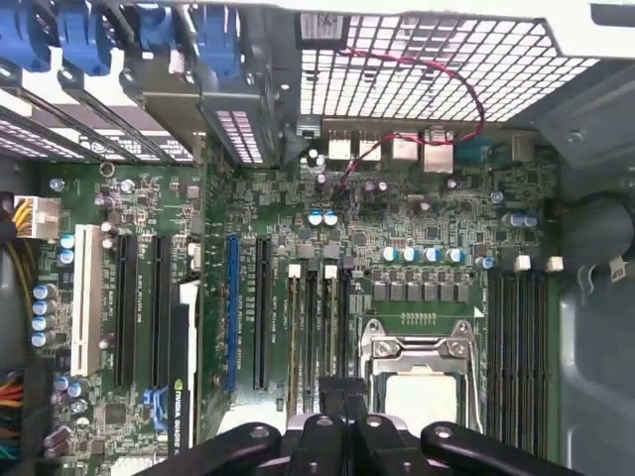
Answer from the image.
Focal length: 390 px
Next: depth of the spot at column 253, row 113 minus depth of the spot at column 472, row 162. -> -9.9 cm.
